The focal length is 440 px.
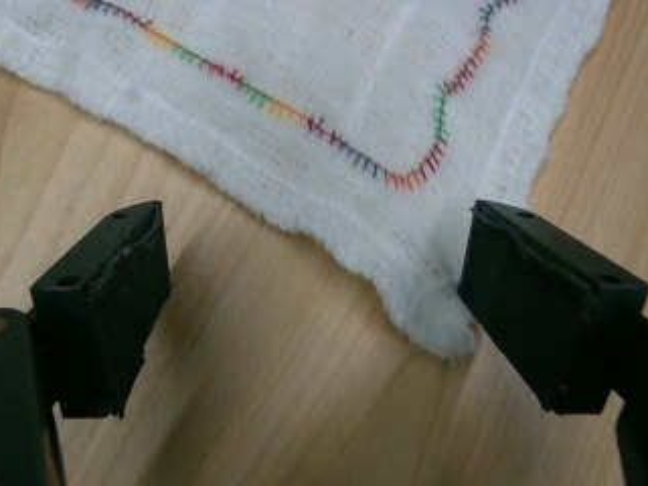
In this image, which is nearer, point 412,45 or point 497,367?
point 497,367

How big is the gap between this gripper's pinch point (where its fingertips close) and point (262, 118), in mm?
33

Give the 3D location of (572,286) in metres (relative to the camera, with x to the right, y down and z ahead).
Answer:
(0.038, 0.007, 0.070)

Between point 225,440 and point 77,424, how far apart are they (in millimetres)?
32

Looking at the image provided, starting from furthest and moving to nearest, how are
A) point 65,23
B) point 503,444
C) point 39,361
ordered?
1. point 65,23
2. point 503,444
3. point 39,361

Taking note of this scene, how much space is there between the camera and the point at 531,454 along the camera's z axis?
0.324 ft

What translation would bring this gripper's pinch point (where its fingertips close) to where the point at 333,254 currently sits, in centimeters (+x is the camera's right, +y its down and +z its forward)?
(0.6, 0.7, 0.0)

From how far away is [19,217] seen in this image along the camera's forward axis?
0.334 ft

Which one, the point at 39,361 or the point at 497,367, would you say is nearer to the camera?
the point at 39,361

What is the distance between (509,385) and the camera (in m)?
0.103

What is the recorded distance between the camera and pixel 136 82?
0.117 m

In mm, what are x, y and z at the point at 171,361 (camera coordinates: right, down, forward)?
(-34, 27, 96)

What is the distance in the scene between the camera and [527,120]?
0.126 m

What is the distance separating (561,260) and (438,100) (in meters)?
0.068

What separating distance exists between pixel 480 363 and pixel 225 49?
0.106m

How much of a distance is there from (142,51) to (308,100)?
0.162 feet

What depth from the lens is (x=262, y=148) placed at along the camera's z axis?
0.377 ft

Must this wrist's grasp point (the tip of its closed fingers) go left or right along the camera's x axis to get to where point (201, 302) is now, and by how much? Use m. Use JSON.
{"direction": "left", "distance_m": 0.024}

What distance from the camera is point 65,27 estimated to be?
4.72 inches

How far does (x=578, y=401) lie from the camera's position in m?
0.075

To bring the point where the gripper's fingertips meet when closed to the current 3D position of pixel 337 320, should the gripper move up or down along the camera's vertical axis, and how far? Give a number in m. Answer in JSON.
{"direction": "down", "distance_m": 0.023}

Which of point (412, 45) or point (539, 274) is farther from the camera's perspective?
point (412, 45)

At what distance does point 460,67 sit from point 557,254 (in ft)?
0.249

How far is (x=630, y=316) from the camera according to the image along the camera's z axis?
69mm

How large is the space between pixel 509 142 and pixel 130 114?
0.336 ft

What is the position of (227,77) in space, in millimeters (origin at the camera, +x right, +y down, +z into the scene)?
(-27, -46, 120)

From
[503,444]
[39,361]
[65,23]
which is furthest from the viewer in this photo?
[65,23]
